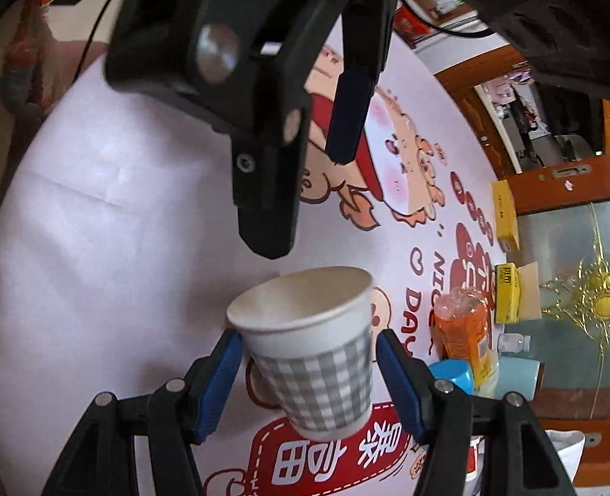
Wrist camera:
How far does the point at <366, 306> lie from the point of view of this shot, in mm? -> 108 millimeters.
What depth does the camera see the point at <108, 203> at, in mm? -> That's 110 millimeters.
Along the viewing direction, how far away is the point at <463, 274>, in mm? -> Estimated at 350 millimeters.
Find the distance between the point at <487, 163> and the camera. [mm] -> Depth: 606 millimeters.
